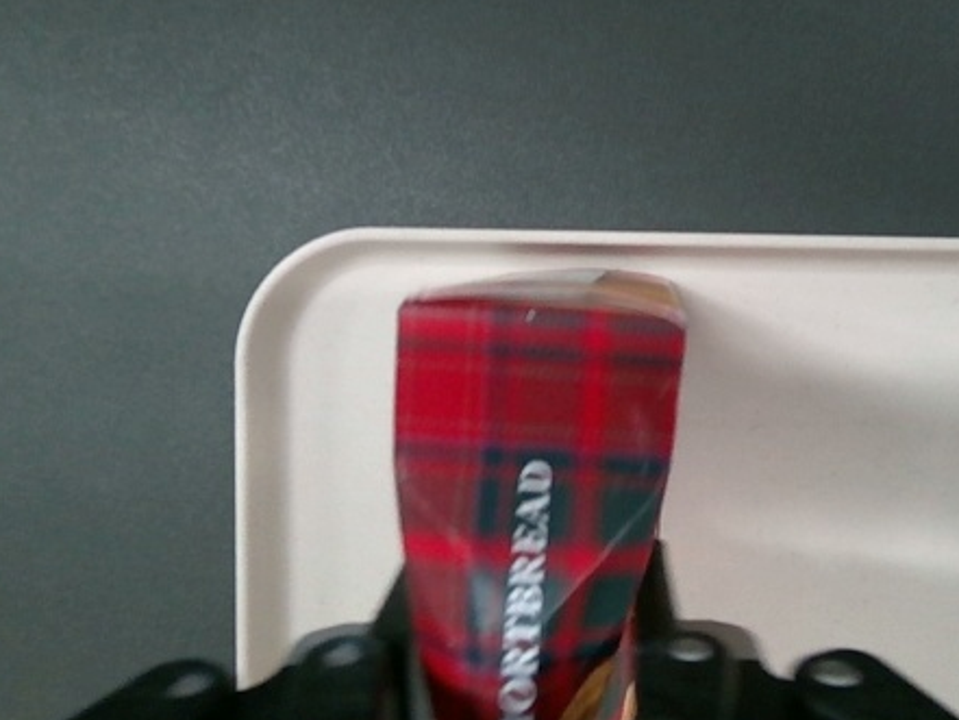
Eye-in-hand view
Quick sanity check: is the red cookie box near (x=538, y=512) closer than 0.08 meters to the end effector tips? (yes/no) yes
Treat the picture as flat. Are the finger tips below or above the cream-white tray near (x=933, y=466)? below
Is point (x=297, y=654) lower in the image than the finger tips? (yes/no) yes
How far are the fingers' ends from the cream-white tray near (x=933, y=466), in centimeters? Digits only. 11.8
